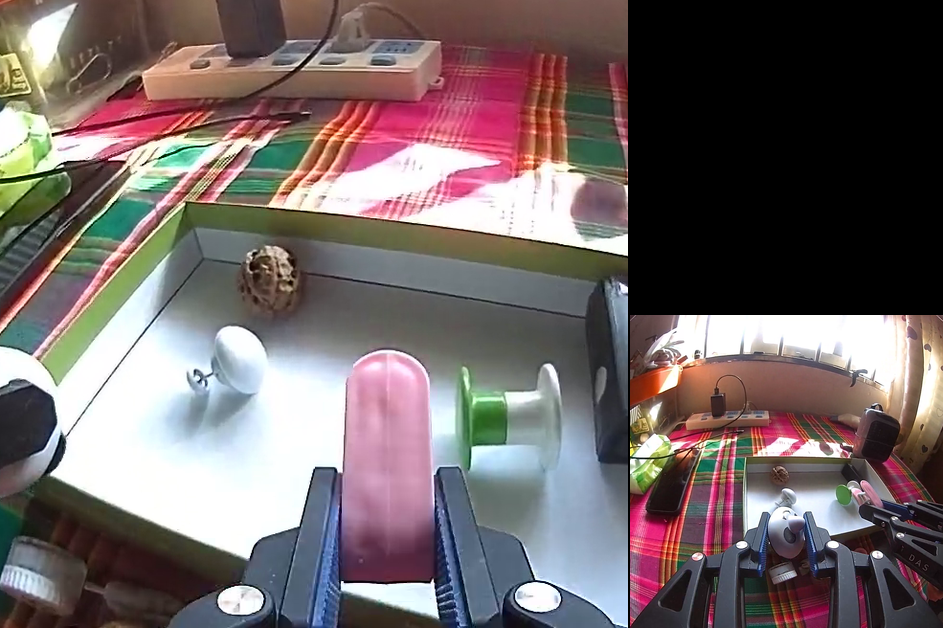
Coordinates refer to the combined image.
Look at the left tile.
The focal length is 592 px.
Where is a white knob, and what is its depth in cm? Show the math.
Location: (236, 359)
Opposite edges: (226, 386), (231, 325)
Apparent size = √((231 - 226)² + (386 - 325)²) = 61 px
Actual size ≈ 2.2 cm
Depth = focal length · actual size / apparent size = 592 · 2.2 / 61 = 21.4 cm
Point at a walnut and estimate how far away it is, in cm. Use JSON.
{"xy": [272, 275], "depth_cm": 22.9}
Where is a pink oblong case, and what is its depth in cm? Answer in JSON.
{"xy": [387, 462], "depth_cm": 11.1}
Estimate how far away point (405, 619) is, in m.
0.130
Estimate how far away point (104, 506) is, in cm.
15.3
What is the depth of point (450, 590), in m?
0.083
